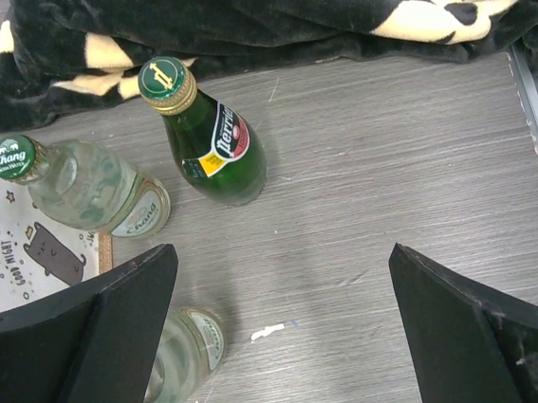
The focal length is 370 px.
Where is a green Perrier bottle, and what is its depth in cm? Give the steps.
Location: (212, 137)
Edge pixels: (170, 146), (235, 113)
Span in pixels = sqrt((235 - 170)**2 + (146 - 113)**2) = 73 px
Physical span ~ 4.9 cm
Distance = focal length * physical span / span in pixels = 370 * 4.9 / 73 = 24.8 cm
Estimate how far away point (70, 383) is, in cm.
7.9
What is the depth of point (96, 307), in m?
0.089
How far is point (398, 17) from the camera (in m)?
0.313
